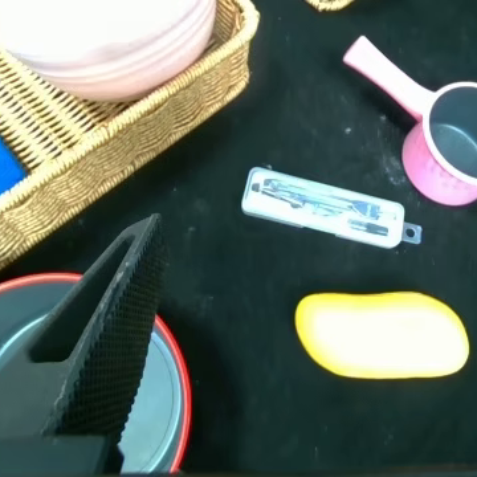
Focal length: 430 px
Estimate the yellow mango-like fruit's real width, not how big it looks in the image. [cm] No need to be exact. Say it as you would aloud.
Five centimetres.

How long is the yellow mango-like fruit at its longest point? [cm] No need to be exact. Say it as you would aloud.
Eleven centimetres.

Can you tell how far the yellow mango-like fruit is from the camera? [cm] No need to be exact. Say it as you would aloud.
Twenty-eight centimetres.

